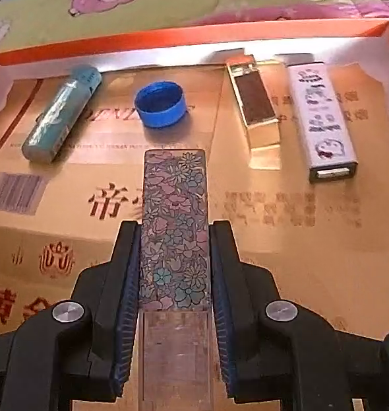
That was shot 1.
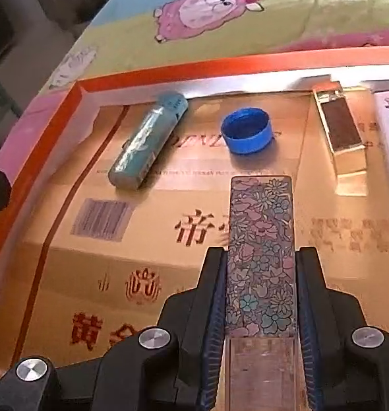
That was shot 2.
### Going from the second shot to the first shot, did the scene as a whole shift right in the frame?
no

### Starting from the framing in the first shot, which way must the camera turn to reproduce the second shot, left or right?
left

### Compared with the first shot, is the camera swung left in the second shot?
yes

